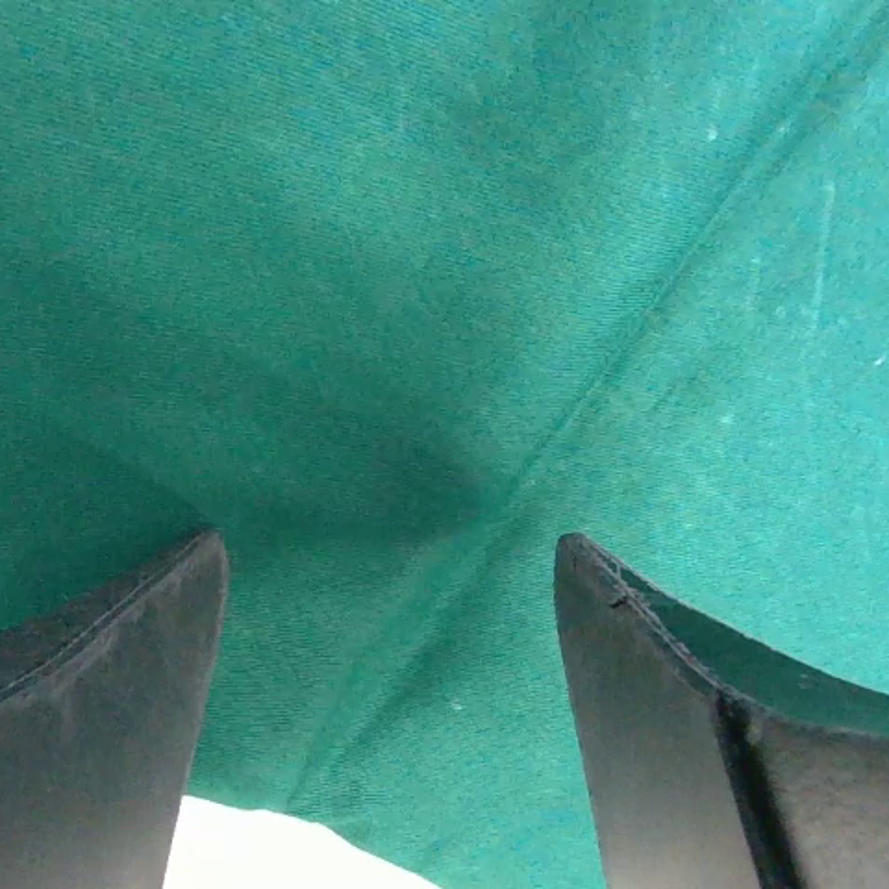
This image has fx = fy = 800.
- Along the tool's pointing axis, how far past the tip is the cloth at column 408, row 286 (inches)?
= 1.3
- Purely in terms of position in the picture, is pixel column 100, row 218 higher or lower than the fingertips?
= higher
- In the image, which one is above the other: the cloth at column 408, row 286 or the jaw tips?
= the cloth at column 408, row 286
